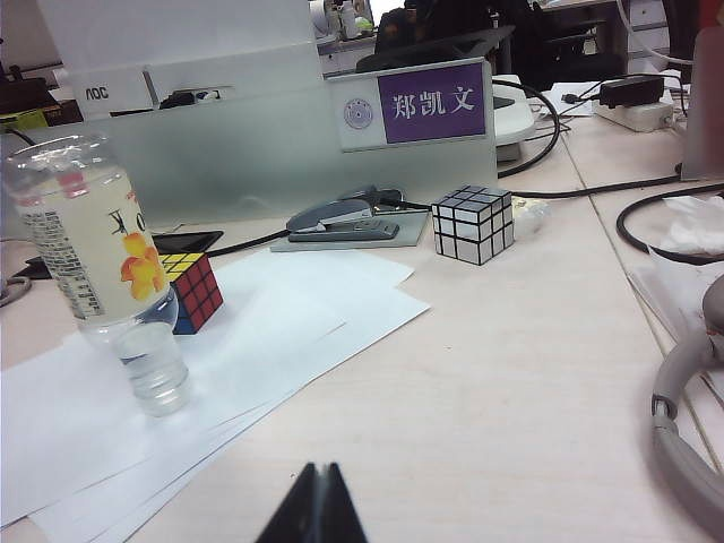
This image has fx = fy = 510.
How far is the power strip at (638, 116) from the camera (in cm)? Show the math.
Actual size: about 11.6 cm
Edge pixels: (601, 116), (672, 117)
Size in the image = sqrt((672 - 601)^2 + (117 - 116)^2) = 71 px
Distance = focal length * actual size / size in the image = 510 * 11.6 / 71 = 83.3 cm
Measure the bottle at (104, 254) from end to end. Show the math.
Actual size: about 20.3 cm
Edge pixels: (46, 142), (183, 405)
Size in the image = sqrt((183 - 46)^2 + (405 - 142)^2) = 297 px
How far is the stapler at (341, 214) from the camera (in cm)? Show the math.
Actual size: about 5.1 cm
Edge pixels: (340, 196), (343, 240)
Size in the image = sqrt((343 - 340)^2 + (240 - 196)^2) = 44 px
Distance = focal length * actual size / size in the image = 510 * 5.1 / 44 = 59.1 cm
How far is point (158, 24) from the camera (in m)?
0.803
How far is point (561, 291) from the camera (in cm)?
43.9
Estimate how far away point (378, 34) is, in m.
2.843
